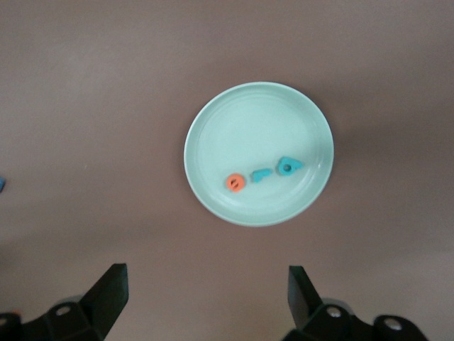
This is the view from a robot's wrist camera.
Operator question: how far should I jog the arm left/right and up/down to center on the green plate at (259, 123)? [centimetres]
=> 5 centimetres right and 10 centimetres up
